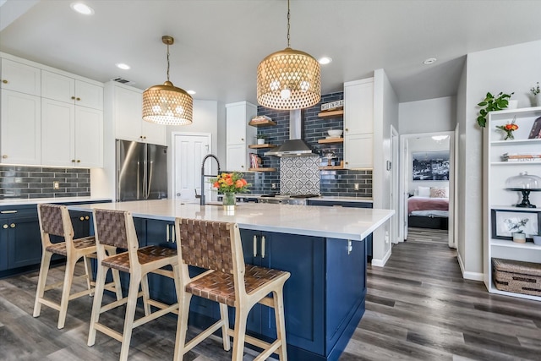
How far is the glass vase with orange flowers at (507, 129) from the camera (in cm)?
295.3
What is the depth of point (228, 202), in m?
2.256
